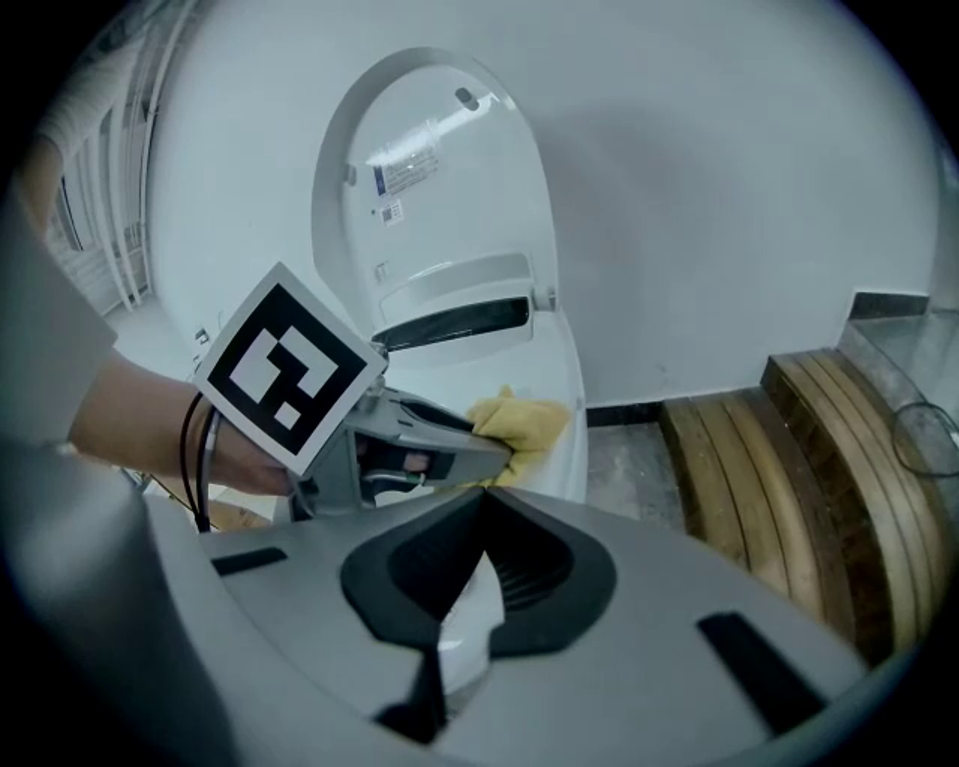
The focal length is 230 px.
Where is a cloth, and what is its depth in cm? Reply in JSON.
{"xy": [523, 421], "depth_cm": 16.6}
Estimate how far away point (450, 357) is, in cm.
31.6
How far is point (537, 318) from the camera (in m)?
0.28
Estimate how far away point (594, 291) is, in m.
0.45
